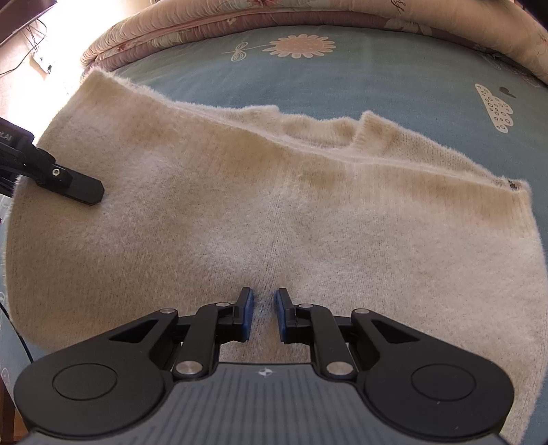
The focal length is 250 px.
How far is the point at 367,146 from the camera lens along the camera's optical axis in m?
0.229

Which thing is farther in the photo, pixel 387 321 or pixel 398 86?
pixel 398 86

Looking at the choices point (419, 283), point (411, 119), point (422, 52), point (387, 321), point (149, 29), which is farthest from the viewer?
point (149, 29)

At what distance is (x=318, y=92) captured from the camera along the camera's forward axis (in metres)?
0.313

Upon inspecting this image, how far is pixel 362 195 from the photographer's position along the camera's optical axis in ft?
0.601

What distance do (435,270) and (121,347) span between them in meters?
0.177

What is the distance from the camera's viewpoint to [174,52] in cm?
59.4

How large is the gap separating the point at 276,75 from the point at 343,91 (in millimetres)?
122

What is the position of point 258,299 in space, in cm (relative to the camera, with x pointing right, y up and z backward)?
(-0.4, -3.7, -14.3)

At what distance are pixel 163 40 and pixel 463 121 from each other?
87.6 cm

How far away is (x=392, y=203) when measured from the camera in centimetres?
17.4

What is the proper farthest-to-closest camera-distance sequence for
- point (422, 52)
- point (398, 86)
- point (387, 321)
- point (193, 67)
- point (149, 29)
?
point (149, 29) → point (193, 67) → point (422, 52) → point (398, 86) → point (387, 321)

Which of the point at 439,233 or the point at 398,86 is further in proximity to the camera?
the point at 398,86

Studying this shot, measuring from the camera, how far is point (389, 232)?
164 mm

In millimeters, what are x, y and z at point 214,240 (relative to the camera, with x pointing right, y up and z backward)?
(-31, -4, -156)

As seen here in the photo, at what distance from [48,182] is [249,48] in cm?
51.6

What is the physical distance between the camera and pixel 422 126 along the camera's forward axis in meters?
0.243

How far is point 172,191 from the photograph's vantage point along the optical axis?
16.9 cm

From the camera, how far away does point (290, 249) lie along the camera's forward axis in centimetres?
16.0

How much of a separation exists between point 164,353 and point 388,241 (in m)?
0.151

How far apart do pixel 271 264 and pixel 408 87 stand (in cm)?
33.8

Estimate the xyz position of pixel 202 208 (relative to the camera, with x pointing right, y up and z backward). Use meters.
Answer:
(-0.040, 0.016, -0.163)

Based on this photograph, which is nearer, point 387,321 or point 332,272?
point 387,321
